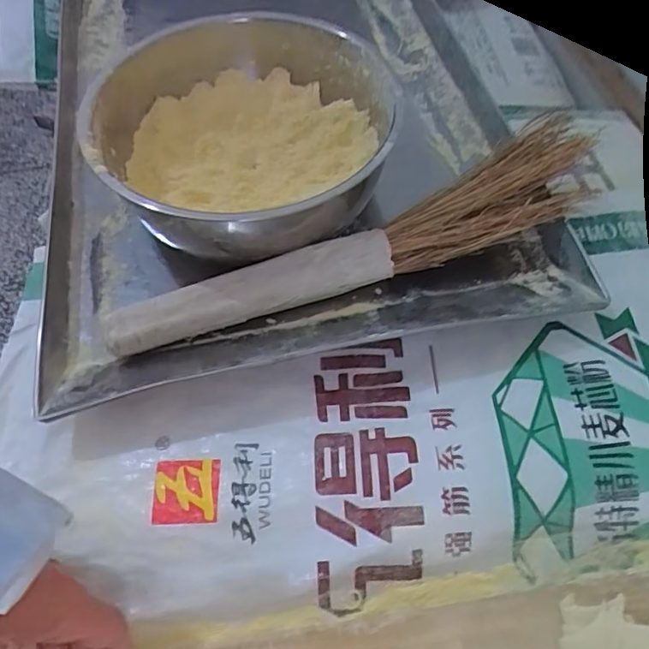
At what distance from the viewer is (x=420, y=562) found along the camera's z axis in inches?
14.29

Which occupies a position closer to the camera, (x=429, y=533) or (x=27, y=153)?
(x=429, y=533)

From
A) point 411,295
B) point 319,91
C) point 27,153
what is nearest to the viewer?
point 411,295

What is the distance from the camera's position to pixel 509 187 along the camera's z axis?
0.437 m

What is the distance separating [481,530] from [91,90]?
44.2 centimetres

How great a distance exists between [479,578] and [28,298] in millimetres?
437

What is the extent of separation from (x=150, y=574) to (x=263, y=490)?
0.090 metres

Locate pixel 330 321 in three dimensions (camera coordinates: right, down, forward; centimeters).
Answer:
(0.4, -0.2, 43.7)

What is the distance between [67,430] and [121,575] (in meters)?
0.109

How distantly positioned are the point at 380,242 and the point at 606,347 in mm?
184

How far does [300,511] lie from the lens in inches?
14.49

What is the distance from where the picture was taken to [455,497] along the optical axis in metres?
0.364

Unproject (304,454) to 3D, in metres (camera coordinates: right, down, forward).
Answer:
(-0.014, 0.090, 0.388)

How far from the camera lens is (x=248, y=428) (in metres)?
0.403

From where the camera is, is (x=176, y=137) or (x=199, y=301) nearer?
(x=199, y=301)

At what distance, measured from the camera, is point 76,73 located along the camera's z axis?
2.108ft

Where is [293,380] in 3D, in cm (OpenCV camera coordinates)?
(-2.4, 4.3, 42.4)

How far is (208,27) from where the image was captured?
1.726ft

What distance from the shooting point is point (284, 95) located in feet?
1.838

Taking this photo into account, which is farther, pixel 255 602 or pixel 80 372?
pixel 80 372

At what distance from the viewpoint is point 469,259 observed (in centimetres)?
45.7

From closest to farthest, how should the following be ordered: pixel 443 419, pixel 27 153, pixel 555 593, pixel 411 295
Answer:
pixel 555 593, pixel 443 419, pixel 411 295, pixel 27 153

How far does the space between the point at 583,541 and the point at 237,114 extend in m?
0.485
